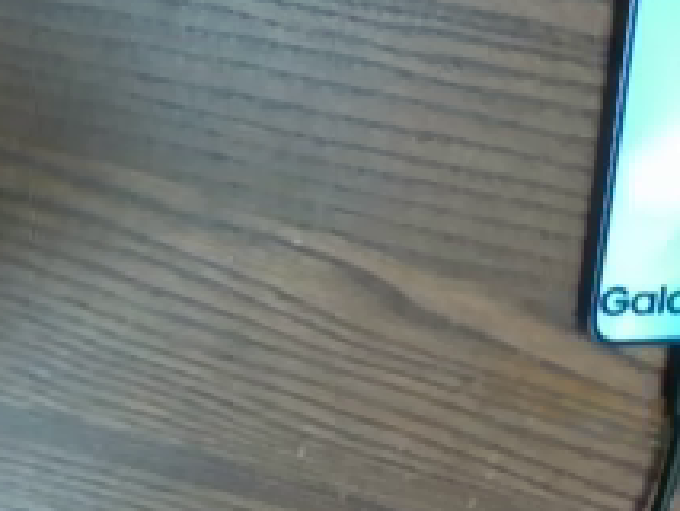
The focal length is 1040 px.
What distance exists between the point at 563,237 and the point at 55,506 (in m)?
0.166

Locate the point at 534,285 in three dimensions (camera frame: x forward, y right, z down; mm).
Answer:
(319, 54, 8)

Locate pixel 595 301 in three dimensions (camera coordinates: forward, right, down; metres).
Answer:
(0.319, 0.071, 0.013)

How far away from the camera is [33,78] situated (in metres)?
0.256

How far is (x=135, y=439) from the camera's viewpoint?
29.5 cm

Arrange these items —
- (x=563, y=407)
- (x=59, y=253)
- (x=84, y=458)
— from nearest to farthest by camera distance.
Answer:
(x=59, y=253) < (x=84, y=458) < (x=563, y=407)

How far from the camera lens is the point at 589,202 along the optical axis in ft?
1.037

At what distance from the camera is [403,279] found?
0.306 metres

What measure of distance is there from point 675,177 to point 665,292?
3.4 centimetres

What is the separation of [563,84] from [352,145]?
62 millimetres

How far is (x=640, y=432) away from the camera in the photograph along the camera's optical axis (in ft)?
1.137

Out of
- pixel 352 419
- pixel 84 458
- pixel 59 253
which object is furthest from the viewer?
pixel 352 419

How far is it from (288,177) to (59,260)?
2.62 inches

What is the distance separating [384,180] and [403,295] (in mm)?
35

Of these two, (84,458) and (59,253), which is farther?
(84,458)

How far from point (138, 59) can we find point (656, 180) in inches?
5.90

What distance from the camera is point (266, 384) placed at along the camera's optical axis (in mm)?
303

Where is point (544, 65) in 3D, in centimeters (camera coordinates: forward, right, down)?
(29.9, 5.4, -5.3)

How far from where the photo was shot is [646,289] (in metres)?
0.322

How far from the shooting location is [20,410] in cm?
28.2

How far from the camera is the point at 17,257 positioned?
268 millimetres

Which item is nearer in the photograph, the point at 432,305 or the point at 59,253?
the point at 59,253
